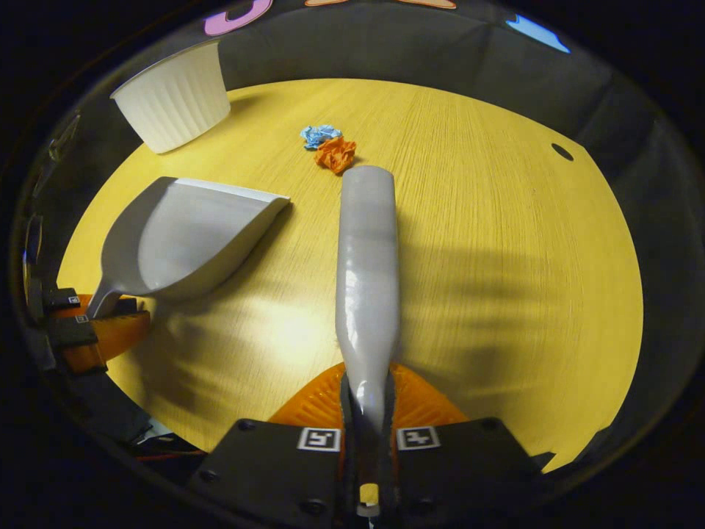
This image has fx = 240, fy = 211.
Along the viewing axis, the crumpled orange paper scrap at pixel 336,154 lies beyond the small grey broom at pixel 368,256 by 88 mm.
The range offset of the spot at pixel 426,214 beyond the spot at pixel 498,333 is 42 mm.
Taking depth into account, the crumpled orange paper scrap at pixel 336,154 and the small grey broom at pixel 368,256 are 146 mm apart.
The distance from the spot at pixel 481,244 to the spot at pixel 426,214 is 54 mm.
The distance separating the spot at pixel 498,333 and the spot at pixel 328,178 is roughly 209 mm.
